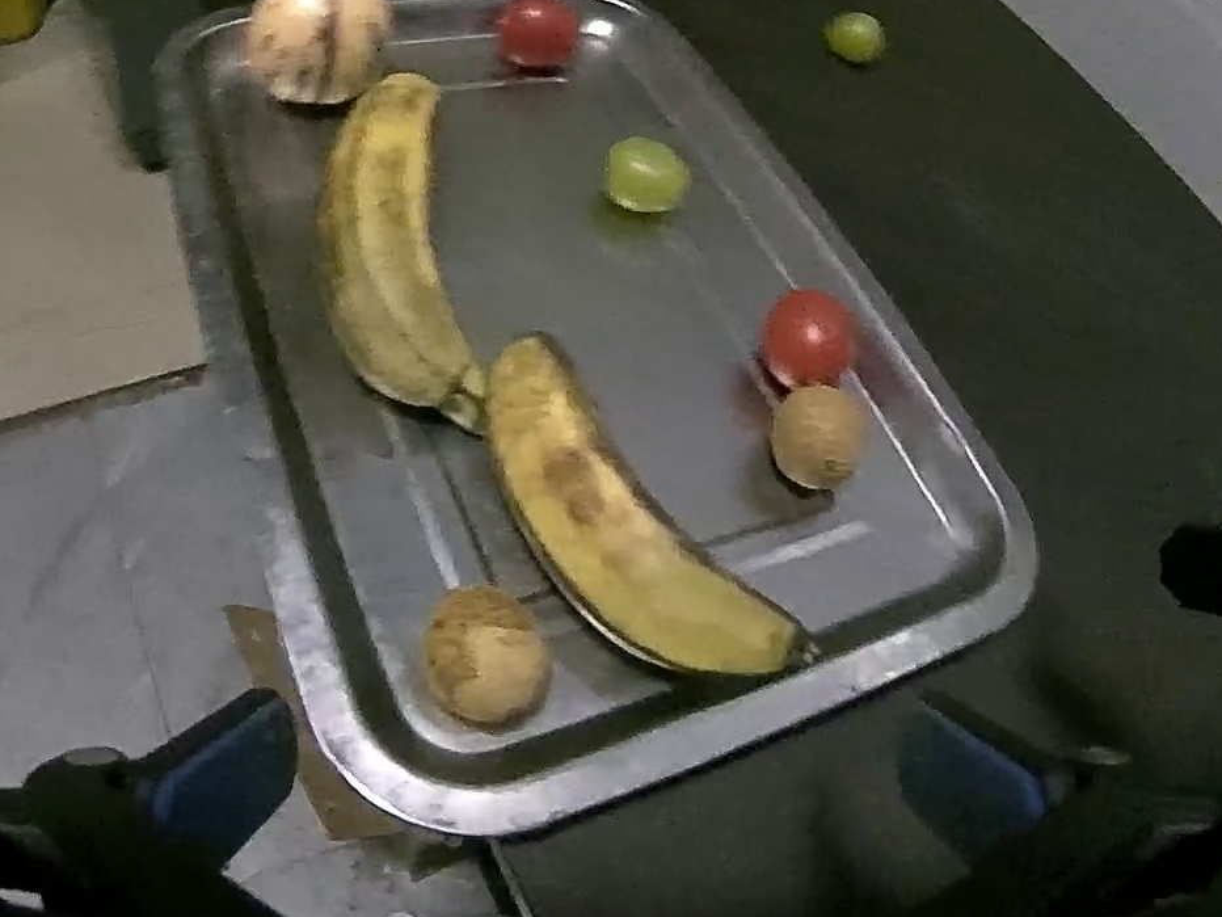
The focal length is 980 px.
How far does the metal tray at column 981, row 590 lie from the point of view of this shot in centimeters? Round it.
25

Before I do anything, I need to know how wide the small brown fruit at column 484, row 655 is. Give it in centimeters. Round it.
3

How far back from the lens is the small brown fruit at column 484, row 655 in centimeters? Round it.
20

